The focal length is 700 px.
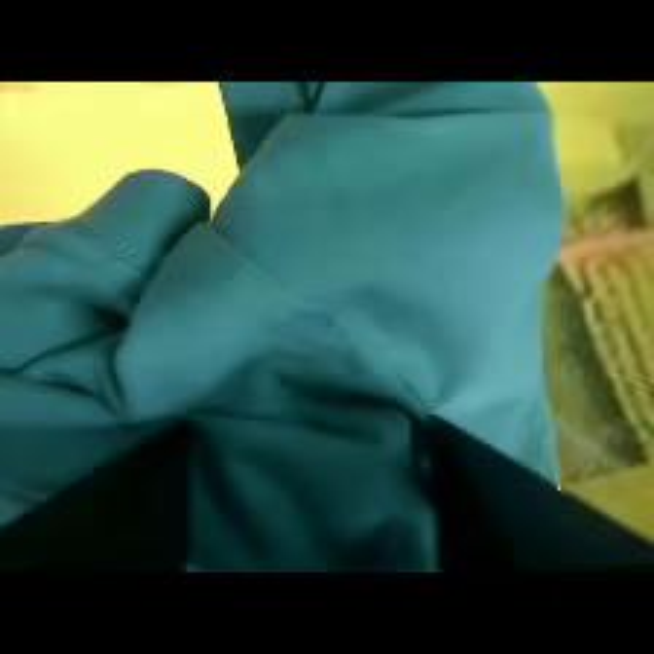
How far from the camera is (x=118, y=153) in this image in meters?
0.195

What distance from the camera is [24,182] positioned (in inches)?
7.80

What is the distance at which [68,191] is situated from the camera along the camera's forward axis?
200mm

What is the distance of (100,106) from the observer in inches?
7.47

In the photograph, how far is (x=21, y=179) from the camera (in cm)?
19.8

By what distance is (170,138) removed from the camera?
194 mm
